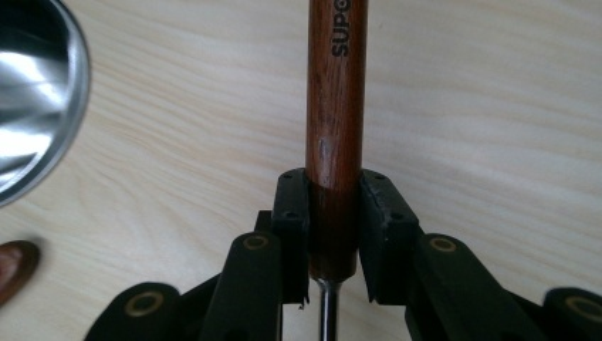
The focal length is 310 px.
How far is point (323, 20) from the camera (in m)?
0.08
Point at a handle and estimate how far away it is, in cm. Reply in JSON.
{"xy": [335, 107], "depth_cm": 8.2}
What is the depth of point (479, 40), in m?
0.15
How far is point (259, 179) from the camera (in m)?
0.15
